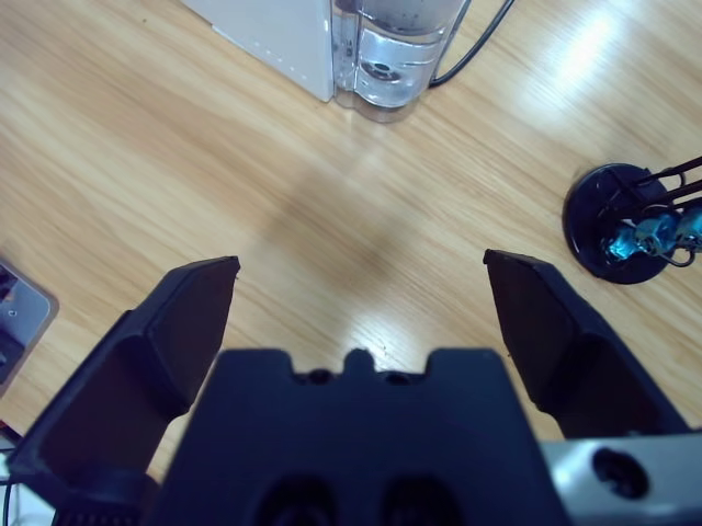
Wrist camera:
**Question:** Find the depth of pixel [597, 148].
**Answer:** It's roughly 12.0 in from the lens.

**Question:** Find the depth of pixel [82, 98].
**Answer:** It's roughly 11.0 in from the lens.

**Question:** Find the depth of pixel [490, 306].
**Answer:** It's roughly 11.4 in from the lens.

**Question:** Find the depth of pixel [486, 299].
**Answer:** It's roughly 11.4 in from the lens.

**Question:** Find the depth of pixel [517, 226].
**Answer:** It's roughly 11.6 in from the lens.

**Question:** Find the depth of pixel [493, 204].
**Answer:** It's roughly 11.6 in from the lens.

